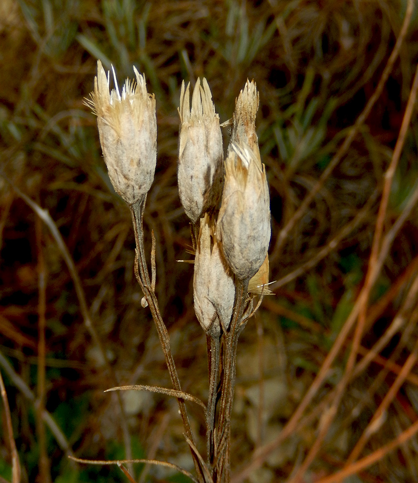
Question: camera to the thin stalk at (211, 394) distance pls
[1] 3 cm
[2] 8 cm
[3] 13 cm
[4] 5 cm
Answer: [2]

